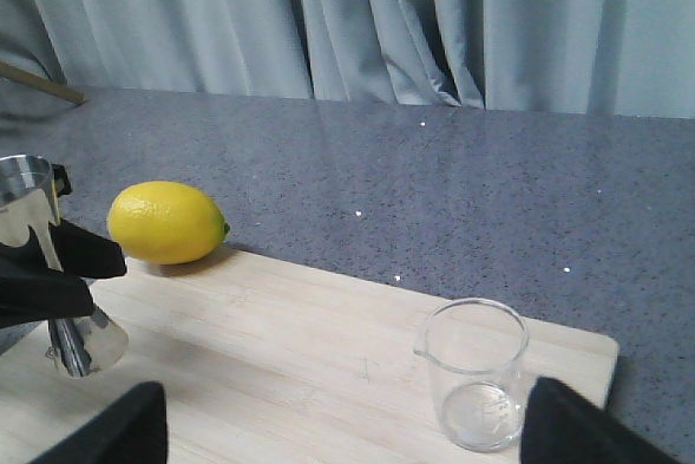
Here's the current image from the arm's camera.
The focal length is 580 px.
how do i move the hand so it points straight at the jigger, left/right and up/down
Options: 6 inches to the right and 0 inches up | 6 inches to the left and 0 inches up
6 inches to the left and 0 inches up
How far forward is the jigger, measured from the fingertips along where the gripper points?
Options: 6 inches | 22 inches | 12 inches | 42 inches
6 inches
